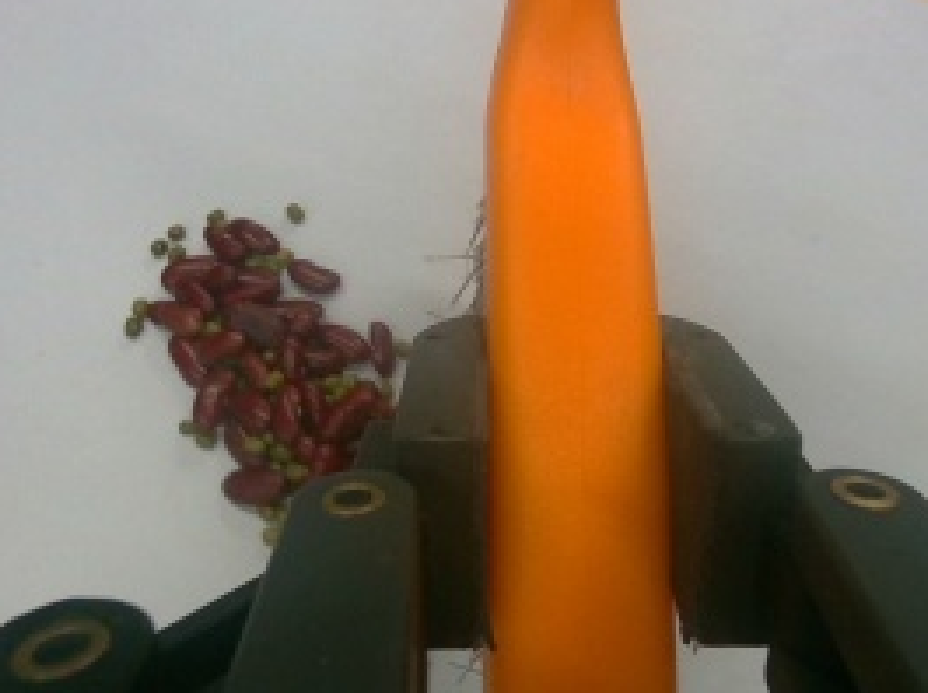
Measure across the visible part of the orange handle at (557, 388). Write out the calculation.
True size ~ 1.9 cm
Endpoints: (492, 388), (660, 388)
Apparent size = 660 - 492 = 168 px
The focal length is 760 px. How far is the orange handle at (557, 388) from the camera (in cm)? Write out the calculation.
Distance from the camera = focal length * true size / apparent size = 760 * 1.9 / 168 = 8.6 cm
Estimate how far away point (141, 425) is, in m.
0.192
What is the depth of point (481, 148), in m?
0.233
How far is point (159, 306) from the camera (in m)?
0.202
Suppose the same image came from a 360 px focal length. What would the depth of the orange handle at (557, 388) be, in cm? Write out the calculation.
Distance from the camera = focal length * true size / apparent size = 360 * 1.9 / 168 = 4.1 cm
